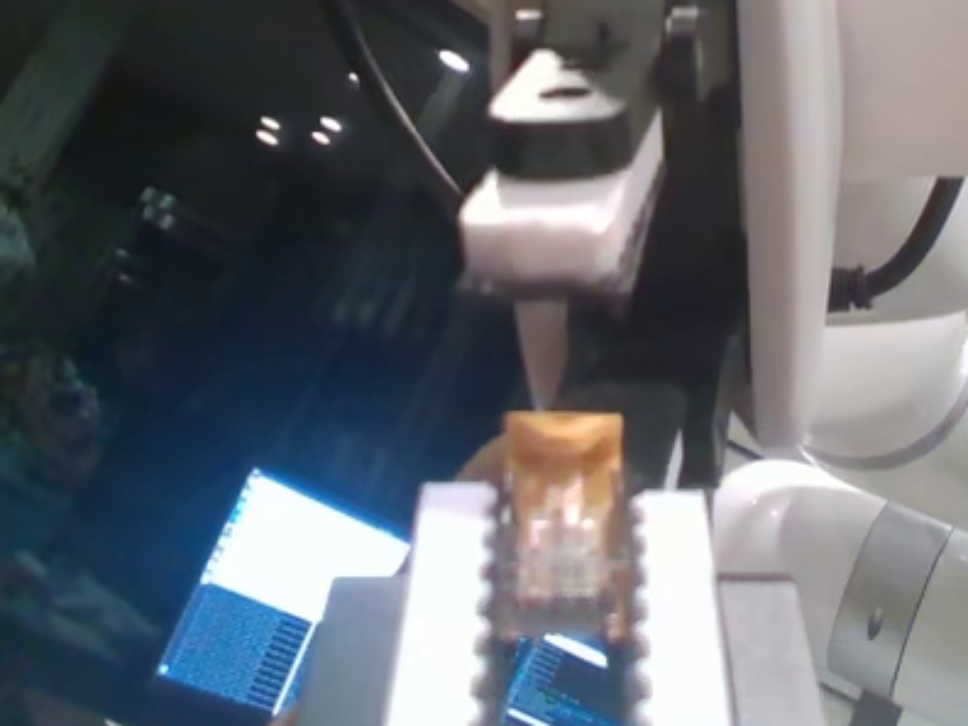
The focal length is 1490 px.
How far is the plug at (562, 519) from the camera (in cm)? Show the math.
Actual size ≈ 1.9 cm
Opposite edges: (562, 411), (562, 631)
Apparent size = 631 − 411 = 220 px
Distance = focal length × actual size / apparent size = 1490 × 1.9 / 220 = 12.9 cm
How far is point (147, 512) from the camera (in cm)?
289.9
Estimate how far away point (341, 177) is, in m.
3.201
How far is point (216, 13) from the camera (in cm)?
310.2
